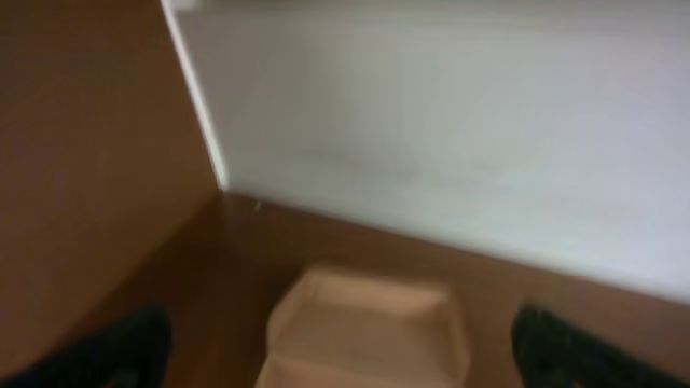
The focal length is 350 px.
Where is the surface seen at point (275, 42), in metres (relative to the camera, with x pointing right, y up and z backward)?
(-0.109, 0.231, -0.531)

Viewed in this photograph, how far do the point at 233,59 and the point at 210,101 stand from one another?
0.388 ft

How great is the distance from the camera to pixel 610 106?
1.329 feet

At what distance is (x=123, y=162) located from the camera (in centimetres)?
53.4

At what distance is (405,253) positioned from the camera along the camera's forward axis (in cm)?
59.4

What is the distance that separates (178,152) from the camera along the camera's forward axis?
0.630 m

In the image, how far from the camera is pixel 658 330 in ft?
1.534

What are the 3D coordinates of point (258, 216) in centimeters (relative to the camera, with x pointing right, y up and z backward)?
(-17.4, -4.2, -68.7)

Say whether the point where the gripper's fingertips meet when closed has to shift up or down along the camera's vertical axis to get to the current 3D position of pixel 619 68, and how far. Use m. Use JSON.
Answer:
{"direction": "up", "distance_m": 0.172}

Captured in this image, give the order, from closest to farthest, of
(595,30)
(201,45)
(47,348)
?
(595,30), (47,348), (201,45)

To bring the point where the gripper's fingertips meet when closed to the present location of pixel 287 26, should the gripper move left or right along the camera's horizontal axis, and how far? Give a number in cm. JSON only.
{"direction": "left", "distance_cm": 8.6}

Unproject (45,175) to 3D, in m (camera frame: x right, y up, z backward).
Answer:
(-0.382, 0.025, -0.439)

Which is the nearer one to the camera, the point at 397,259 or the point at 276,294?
the point at 276,294

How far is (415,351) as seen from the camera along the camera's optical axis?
18.16 inches

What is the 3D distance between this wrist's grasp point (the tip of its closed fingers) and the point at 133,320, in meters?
0.051

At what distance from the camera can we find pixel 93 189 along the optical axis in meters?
0.498

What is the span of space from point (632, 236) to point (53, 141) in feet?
2.588

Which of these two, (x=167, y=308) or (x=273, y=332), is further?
(x=167, y=308)

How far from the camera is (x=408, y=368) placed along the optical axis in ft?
1.462

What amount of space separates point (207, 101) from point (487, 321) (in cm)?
61.2

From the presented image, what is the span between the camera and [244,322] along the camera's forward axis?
0.506 metres

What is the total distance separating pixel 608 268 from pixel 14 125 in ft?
2.708

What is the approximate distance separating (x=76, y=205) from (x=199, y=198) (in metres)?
0.236

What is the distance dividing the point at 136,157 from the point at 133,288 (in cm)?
21.2

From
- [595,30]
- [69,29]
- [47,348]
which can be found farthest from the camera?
[47,348]

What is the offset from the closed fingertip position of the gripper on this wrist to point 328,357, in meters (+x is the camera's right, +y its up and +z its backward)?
(-0.024, -0.182, -0.366)

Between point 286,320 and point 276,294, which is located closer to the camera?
point 286,320
